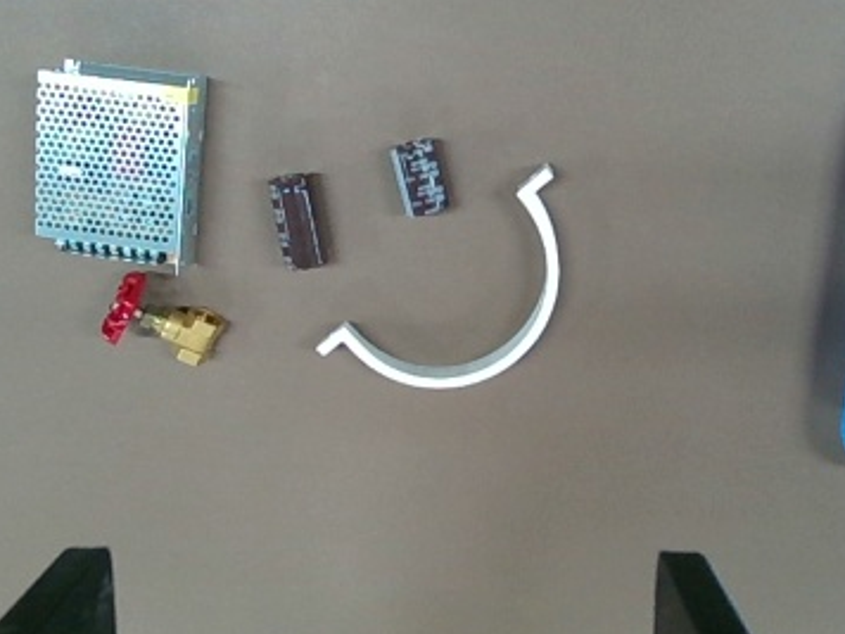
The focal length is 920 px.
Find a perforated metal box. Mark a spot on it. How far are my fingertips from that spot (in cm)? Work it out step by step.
Where the fingertips would meet: at (384, 602), depth ~ 16.4 cm
Perforated metal box: at (115, 127), depth ~ 58.7 cm
Forward = object depth - fingertip depth = 58.7 - 16.4 = 42.3 cm
Right of the fingertips ~ -19.9 cm
Down from the fingertips ~ -14.4 cm
Distance = sqrt(forward**2 + right**2 + down**2) = sqrt(42.3**2 + (-19.9)**2 + (-14.4)**2) = 48.9 cm
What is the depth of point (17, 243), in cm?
64.6
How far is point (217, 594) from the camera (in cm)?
70.1
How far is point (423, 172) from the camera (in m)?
0.595
